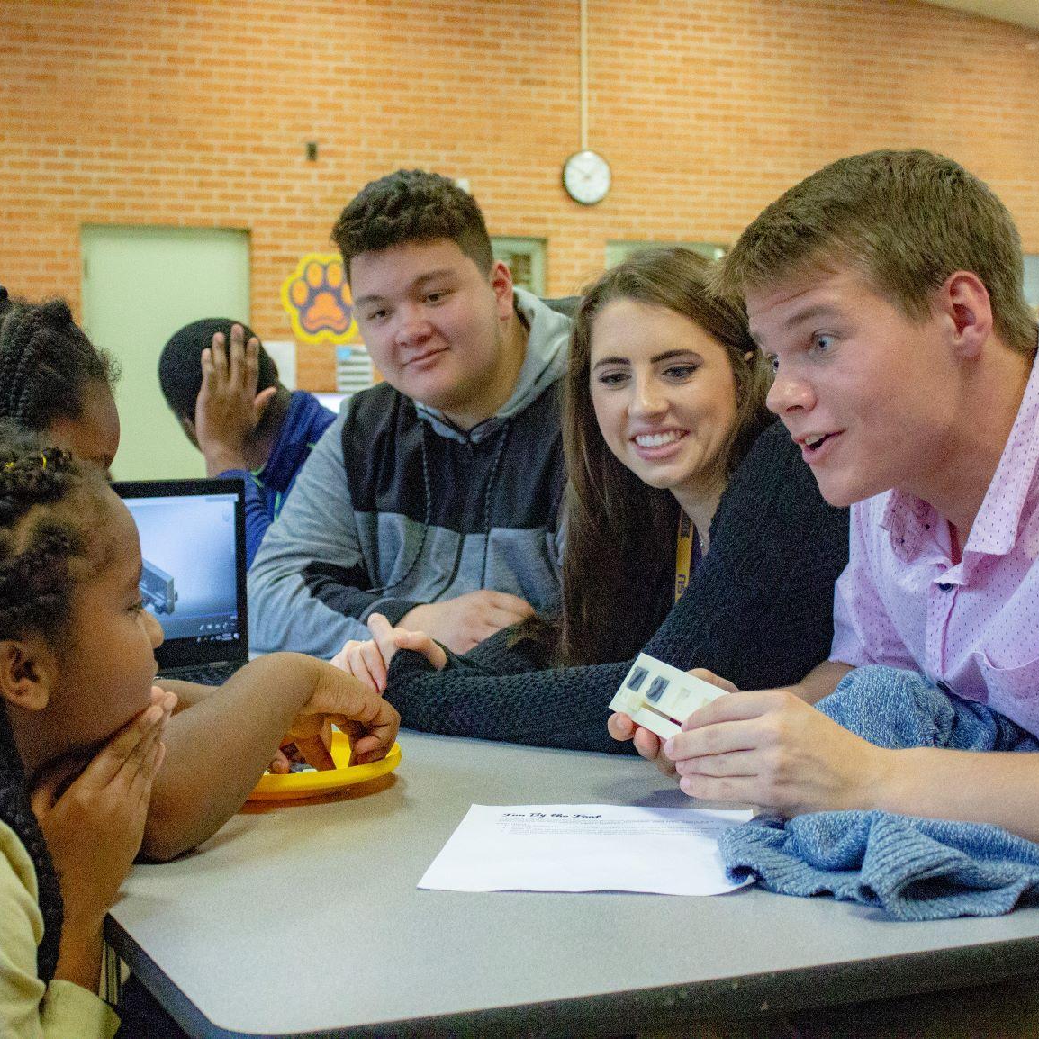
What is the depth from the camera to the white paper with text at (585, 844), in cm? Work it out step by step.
Edges: (420, 880), (744, 884)
Real span parallel to the image plane ~ 30.5 cm
Span in pixels = sqrt((744 - 420)**2 + (884 - 880)**2) = 324 px
Focal length ~ 1290 px
Distance = focal length * real span / span in pixels = 1290 * 30.5 / 324 = 121.4 cm
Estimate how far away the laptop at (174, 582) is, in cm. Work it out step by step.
Edges: (179, 479), (187, 681)
Real span parallel to the image plane ~ 33.7 cm
Span in pixels = sqrt((187 - 179)**2 + (681 - 479)**2) = 202 px
Distance = focal length * real span / span in pixels = 1290 * 33.7 / 202 = 215.2 cm
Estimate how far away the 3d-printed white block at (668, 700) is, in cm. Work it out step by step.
Edges: (636, 657), (713, 700)
Real span parallel to the image plane ~ 9.4 cm
Span in pixels = sqrt((713 - 636)**2 + (700 - 657)**2) = 88 px
Distance = focal length * real span / span in pixels = 1290 * 9.4 / 88 = 137.8 cm
